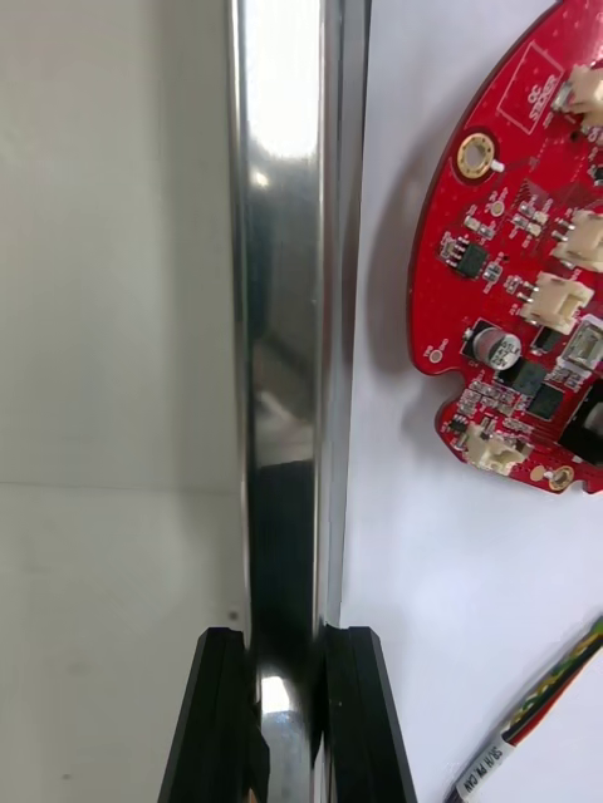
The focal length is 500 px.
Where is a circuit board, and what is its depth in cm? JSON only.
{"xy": [515, 290], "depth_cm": 10.5}
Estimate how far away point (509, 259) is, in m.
0.103
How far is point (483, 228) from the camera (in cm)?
10.0
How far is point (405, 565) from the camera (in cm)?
13.4
